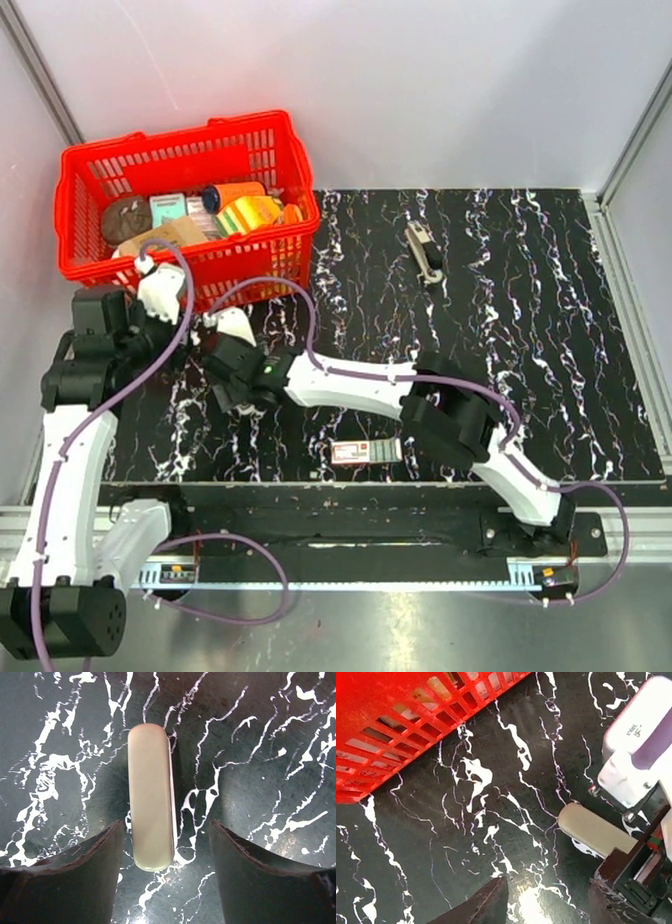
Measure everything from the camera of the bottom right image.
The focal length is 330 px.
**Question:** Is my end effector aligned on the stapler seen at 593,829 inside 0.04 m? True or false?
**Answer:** False

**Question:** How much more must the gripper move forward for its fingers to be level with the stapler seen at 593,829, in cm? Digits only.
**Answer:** 11.8

